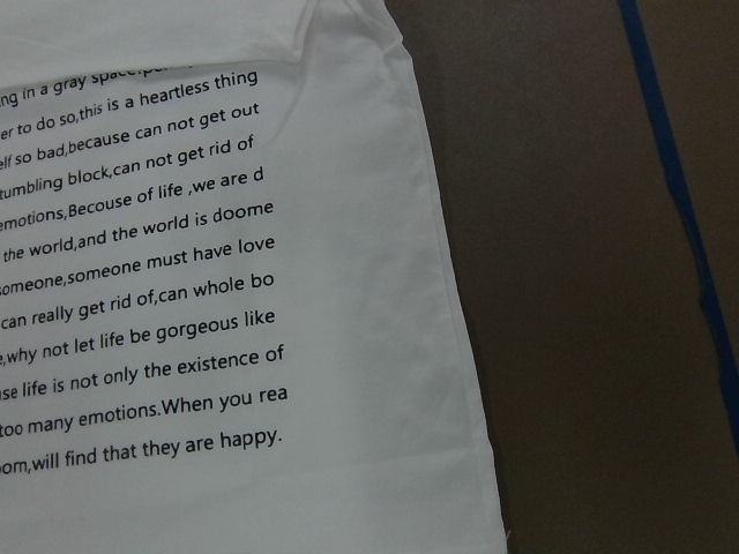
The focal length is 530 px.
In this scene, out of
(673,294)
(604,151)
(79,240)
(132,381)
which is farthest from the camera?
(79,240)

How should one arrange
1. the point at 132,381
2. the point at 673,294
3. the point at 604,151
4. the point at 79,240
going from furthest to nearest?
the point at 79,240 → the point at 132,381 → the point at 604,151 → the point at 673,294

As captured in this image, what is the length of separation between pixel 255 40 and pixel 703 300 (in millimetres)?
307

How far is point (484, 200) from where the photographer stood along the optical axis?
307 millimetres

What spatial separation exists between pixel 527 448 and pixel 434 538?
0.067m

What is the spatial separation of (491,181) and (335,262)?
0.102m

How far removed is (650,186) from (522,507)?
0.185 m

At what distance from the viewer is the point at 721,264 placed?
10.99 inches

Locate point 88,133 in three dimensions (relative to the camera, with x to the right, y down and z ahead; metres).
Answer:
(-0.191, -0.096, 0.361)

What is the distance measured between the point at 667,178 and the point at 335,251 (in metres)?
0.189

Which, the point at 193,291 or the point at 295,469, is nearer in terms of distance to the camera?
the point at 295,469

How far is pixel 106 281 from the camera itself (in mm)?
338

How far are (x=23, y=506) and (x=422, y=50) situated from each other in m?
0.369

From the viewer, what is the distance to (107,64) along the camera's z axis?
0.364 meters

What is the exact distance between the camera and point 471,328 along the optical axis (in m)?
0.295

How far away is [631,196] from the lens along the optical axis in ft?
0.963

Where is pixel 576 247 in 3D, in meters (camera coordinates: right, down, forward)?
(0.113, -0.015, 0.293)

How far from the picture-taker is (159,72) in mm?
360

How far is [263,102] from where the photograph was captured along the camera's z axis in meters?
0.343

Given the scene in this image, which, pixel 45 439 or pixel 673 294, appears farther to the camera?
pixel 45 439

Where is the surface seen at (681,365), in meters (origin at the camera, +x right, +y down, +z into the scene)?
(0.160, 0.046, 0.274)

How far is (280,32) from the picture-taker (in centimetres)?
34.6

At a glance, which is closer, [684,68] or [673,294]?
[673,294]
